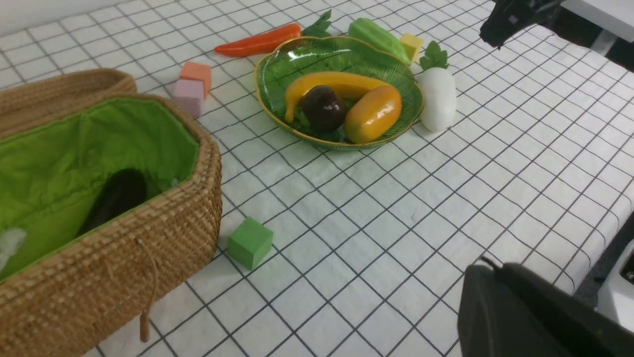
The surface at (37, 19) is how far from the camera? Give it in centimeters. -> About 71.8 centimeters from the camera.
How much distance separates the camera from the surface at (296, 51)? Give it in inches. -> Estimated at 28.4 inches.
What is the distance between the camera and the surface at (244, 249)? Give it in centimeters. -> Depth: 47.2 centimeters.
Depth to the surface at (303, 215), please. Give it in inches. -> Around 21.7 inches.
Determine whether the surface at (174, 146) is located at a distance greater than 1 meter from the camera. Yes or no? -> no
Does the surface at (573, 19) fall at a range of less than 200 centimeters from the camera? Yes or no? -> yes
